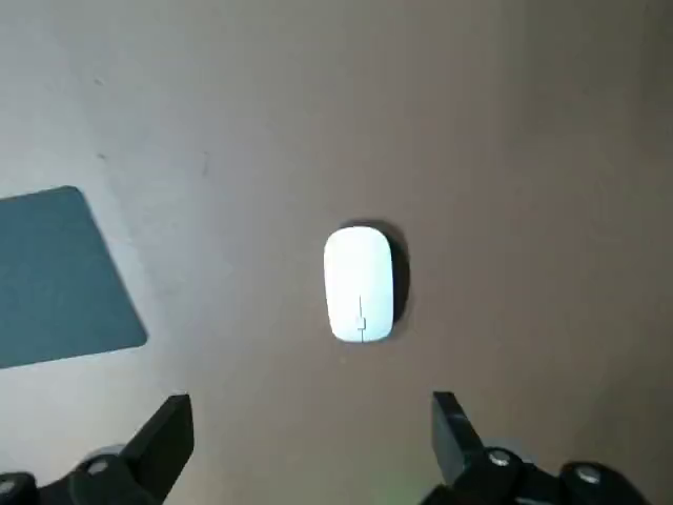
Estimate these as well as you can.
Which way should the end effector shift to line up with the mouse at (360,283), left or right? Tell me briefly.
The mouse at (360,283) lies to the gripper's right.
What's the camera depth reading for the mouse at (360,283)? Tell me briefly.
The mouse at (360,283) lies at roughly 36.1 centimetres from the camera.
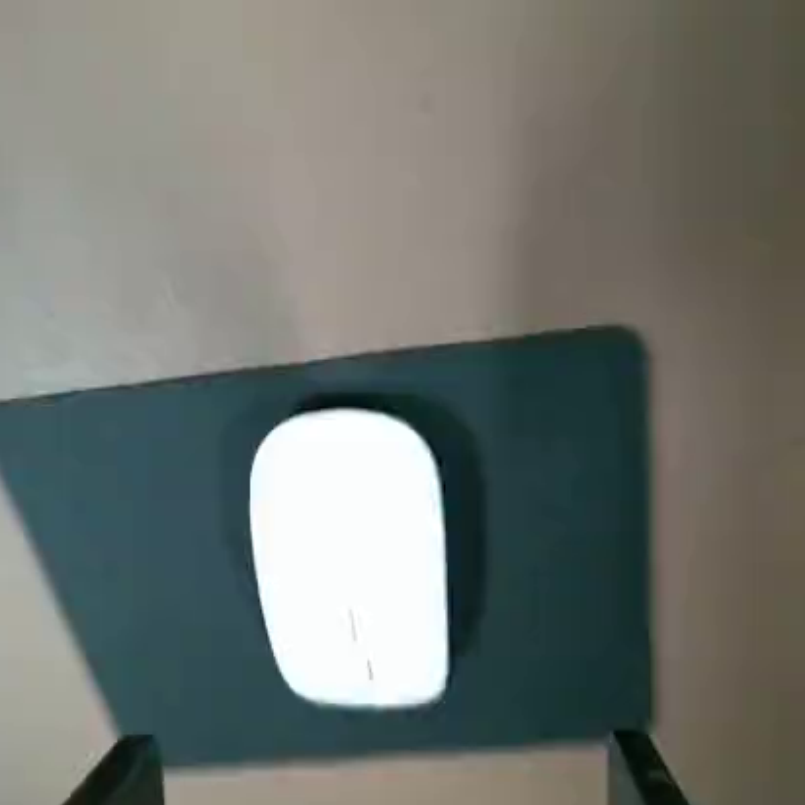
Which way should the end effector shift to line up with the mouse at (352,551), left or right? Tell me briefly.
The mouse at (352,551) lies to the gripper's left.
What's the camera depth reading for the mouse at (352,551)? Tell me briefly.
The mouse at (352,551) lies at roughly 23.9 centimetres from the camera.
